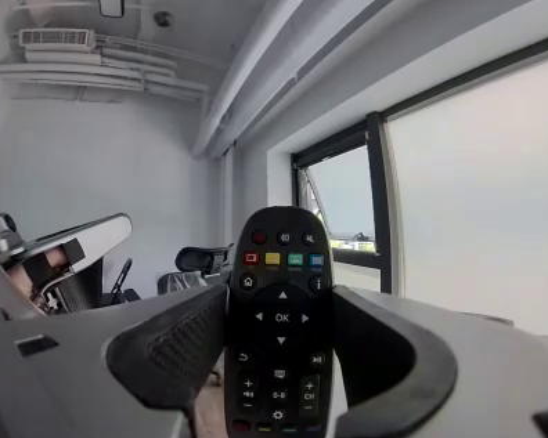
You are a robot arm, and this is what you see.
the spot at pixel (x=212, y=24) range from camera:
162 centimetres
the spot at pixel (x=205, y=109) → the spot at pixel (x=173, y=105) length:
65 centimetres
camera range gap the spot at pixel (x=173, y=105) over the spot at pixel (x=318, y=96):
120 centimetres
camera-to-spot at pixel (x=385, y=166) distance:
106 centimetres
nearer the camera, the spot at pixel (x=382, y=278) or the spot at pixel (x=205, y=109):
The spot at pixel (x=382, y=278)
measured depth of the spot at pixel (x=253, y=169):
204 centimetres
